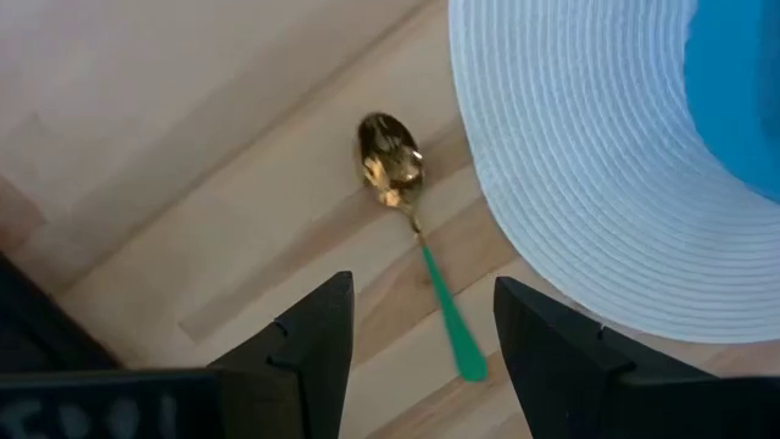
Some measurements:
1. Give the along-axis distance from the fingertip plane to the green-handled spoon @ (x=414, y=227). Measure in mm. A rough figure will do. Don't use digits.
one hundred twelve millimetres
